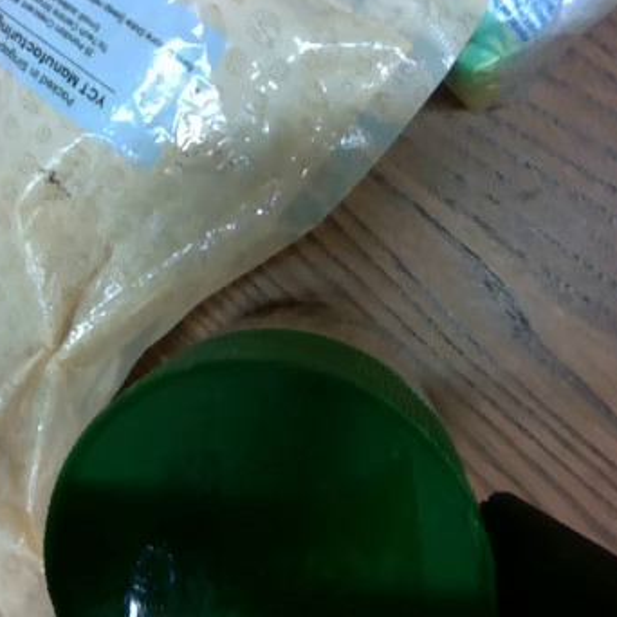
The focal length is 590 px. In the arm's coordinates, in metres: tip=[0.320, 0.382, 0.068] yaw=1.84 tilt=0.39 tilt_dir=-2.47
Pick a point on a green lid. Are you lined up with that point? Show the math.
Green lid: at (262, 509)
Spot straight below the gripper: (233, 521)
Error right in the picture: about 0.005 m
Error up in the picture: about 0.008 m
Picture right, in the arm's axes = (cos(yaw), sin(yaw)) = (cos(1.84), sin(1.84)) = (-0.266, 0.964)
Picture up, in the arm's axes = (-sin(yaw), cos(yaw)) = (-0.964, -0.266)
Move = error right * picture right + error up * picture up = 0.005 * (-0.266, 0.964) + 0.008 * (-0.964, -0.266) = (-0.009, 0.003) m
New position = tip + move = (0.320, 0.382) + (-0.009, 0.003) = (0.311, 0.385) m
Length of the move = sqrt((-0.009)^2 + 0.003^2) = 0.009 m
Lined up (within 0.02 m)? 0.009 < 0.02, so yes
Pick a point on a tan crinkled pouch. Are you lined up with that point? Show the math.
Tan crinkled pouch: at (98, 138)
Spot straight below the gripper: (233, 521)
Error right in the picture: about -0.036 m
Error up in the picture: about 0.069 m
Picture right, in the arm's axes = (cos(yaw), sin(yaw)) = (cos(1.84), sin(1.84)) = (-0.266, 0.964)
Picture up, in the arm's axes = (-sin(yaw), cos(yaw)) = (-0.964, -0.266)
Move = error right * picture right + error up * picture up = -0.036 * (-0.266, 0.964) + 0.069 * (-0.964, -0.266) = (-0.057, -0.053) m
New position = tip + move = (0.320, 0.382) + (-0.057, -0.053) = (0.263, 0.329) m
Length of the move = sqrt((-0.057)^2 + (-0.053)^2) = 0.078 m
Lined up (within 0.02 m)? 0.078 >= 0.02, so no
